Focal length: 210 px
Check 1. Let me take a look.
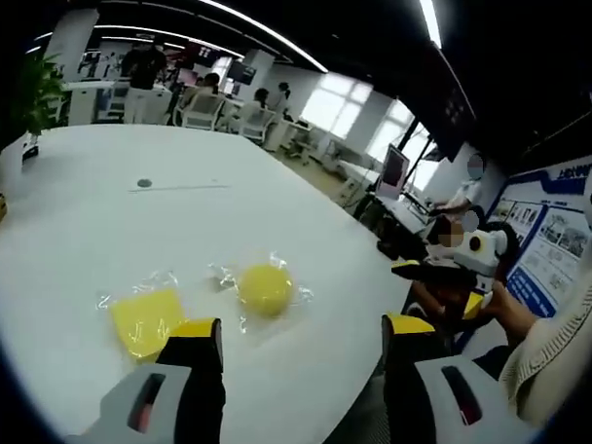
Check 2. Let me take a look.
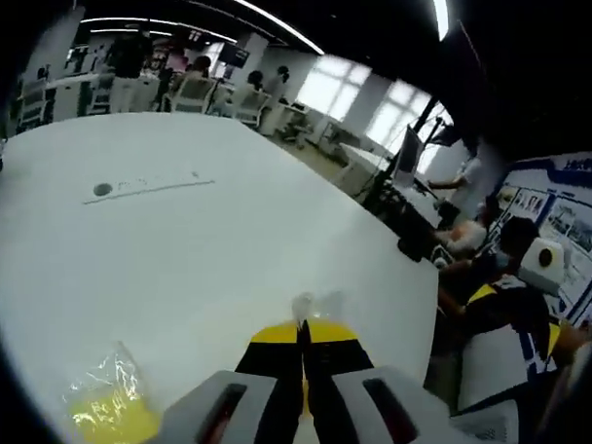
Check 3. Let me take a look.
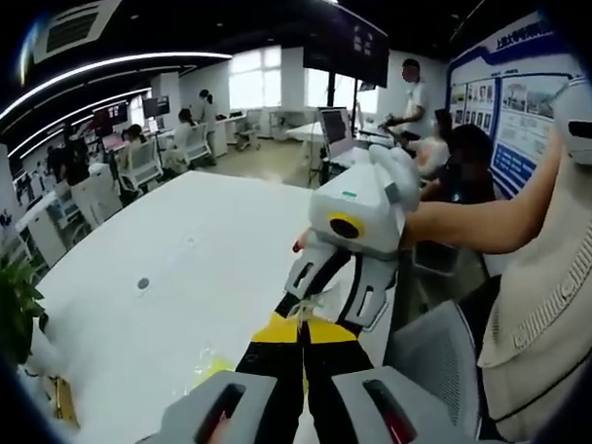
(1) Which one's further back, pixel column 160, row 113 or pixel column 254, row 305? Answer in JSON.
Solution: {"value": "pixel column 160, row 113"}
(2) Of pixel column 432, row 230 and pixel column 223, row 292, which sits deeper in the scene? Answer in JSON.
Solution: {"value": "pixel column 223, row 292"}
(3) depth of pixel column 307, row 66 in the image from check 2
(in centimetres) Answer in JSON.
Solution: {"value_cm": 459.7}
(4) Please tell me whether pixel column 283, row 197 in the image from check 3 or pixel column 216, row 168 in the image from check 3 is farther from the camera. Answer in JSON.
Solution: {"value": "pixel column 216, row 168 in the image from check 3"}
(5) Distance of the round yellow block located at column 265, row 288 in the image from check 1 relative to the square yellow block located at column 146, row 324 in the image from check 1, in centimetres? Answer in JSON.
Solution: {"value_cm": 17.6}
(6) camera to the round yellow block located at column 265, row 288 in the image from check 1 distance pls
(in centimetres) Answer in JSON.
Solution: {"value_cm": 29.0}
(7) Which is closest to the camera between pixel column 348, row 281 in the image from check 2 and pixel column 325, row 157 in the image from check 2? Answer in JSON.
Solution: {"value": "pixel column 348, row 281 in the image from check 2"}
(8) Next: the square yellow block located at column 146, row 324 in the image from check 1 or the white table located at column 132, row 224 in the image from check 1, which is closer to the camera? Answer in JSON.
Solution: {"value": "square yellow block"}
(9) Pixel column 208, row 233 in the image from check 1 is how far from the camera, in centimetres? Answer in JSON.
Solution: {"value_cm": 38.4}
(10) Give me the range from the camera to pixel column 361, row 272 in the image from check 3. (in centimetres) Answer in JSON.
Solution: {"value_cm": 16.6}
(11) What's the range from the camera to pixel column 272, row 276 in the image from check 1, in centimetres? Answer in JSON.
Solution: {"value_cm": 31.5}
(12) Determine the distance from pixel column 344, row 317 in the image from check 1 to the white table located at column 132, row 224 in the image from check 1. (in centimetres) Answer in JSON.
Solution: {"value_cm": 43.9}
